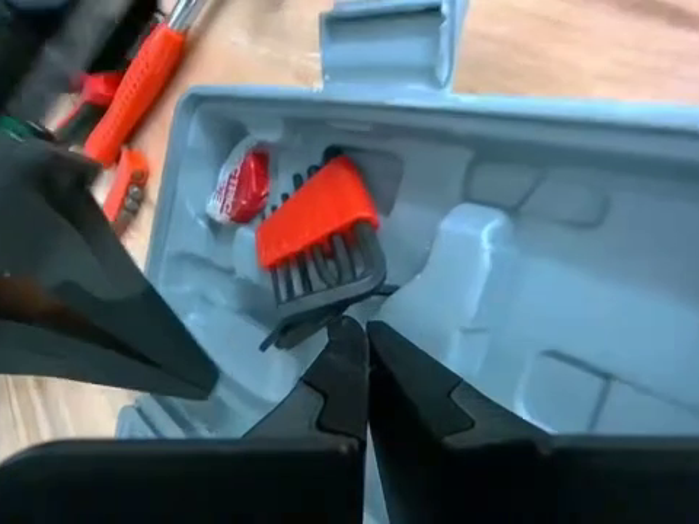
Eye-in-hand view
<question>So how far away from us is the surface at (342, 380) in this picture in cm? Just the number.</question>
<answer>7.3</answer>
<question>So how far away from us is the keys at (302, 323) in this picture in cm? Just the number.</question>
<answer>12.9</answer>
<question>So how far away from us is the surface at (305, 34) in this picture in cm? Just the number.</question>
<answer>17.2</answer>
<question>So how far away from us is the surface at (399, 155) in this picture in cm? Just the number.</question>
<answer>12.0</answer>
<question>So how far away from us is the surface at (602, 130) in this picture in cm? Just the number.</question>
<answer>8.9</answer>
<question>So how far away from us is the surface at (229, 253) in this picture in cm? Just the number.</question>
<answer>15.7</answer>
<question>Along the viewing direction, how far away is the surface at (369, 370) in cm? Just the number.</question>
<answer>8.1</answer>
